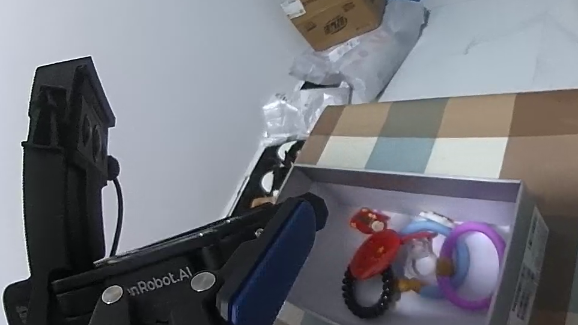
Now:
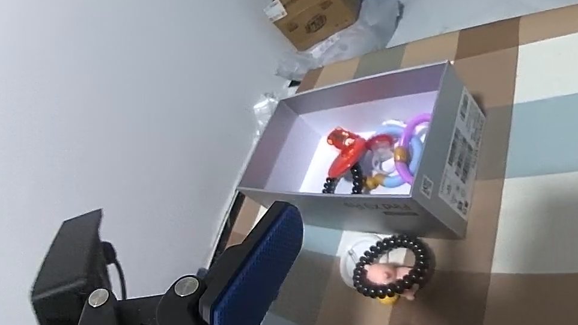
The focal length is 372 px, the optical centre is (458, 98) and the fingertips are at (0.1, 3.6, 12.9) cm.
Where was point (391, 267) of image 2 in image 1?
out of view
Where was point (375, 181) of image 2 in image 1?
[409, 285]
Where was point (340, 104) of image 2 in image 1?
[372, 187]
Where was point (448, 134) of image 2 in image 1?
[515, 278]
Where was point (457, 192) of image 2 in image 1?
out of view
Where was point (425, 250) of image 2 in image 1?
out of view
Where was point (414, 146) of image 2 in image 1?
[460, 258]
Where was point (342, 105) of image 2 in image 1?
[374, 188]
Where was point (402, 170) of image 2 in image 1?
[445, 285]
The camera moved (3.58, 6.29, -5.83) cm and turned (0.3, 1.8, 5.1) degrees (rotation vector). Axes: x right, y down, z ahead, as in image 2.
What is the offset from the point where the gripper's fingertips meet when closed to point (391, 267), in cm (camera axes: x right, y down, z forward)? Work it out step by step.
Match in image 1: out of view, so can't triangulate
Estimated depth ~ 21.0 cm
Right of the camera ~ -4.2 cm
Down from the camera ~ 10.5 cm
Offset = (right, down, depth) - fingertips = (-4.2, 10.5, 21.0) - (0.1, 3.6, 12.9) = (-4.3, 6.9, 8.1) cm
Is that point where the fingertips would close? no
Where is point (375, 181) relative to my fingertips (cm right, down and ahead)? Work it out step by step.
Match in image 1: (409, 285)
Lens distortion: too large to triangulate
Estimated depth ~ 27.5 cm
Right of the camera ~ -6.4 cm
Down from the camera ~ 6.4 cm
Offset = (right, down, depth) - fingertips = (-6.4, 6.4, 27.5) - (0.1, 3.6, 12.9) = (-6.5, 2.8, 14.6) cm
Is that point where the fingertips would close? no
